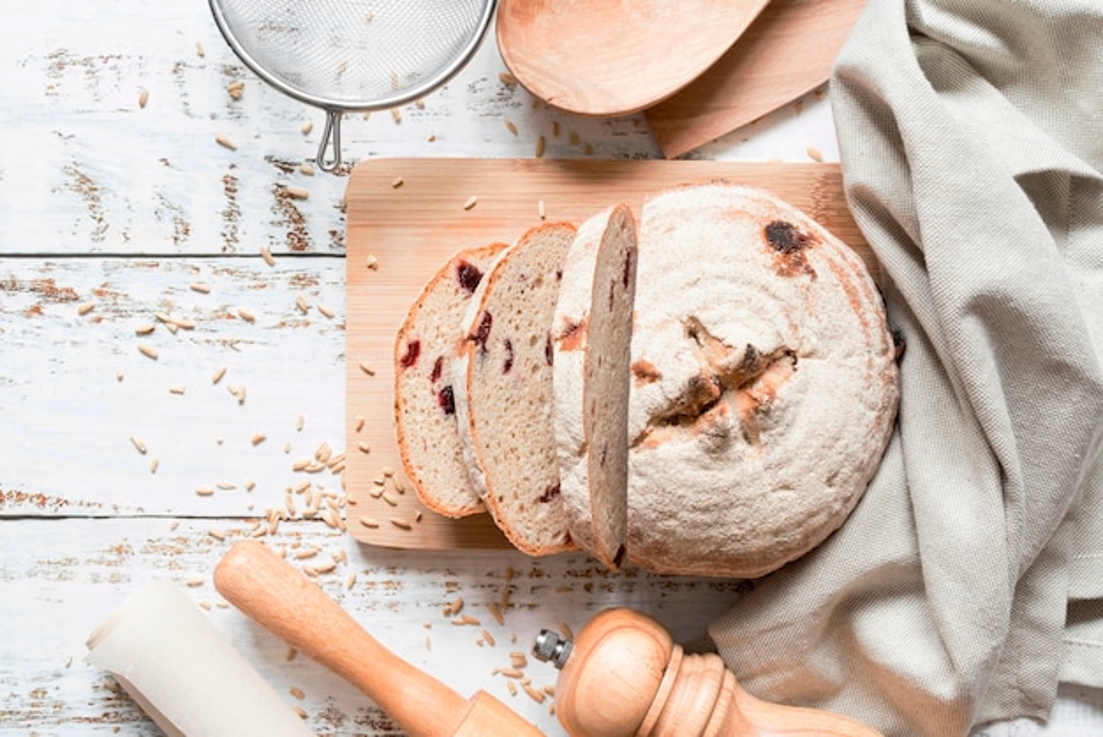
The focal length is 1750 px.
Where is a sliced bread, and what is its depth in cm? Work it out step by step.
Location: (751, 385)
Endpoints: (744, 575), (758, 191)
Size in the image = √((758 − 744)² + (575 − 191)²) = 384 px
Actual size ≈ 20.0 cm
Depth = focal length × actual size / size in the image = 1750 × 20.0 / 384 = 91.1 cm
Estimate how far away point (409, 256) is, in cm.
100.7
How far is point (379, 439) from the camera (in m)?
1.010
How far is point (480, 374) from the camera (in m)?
0.941
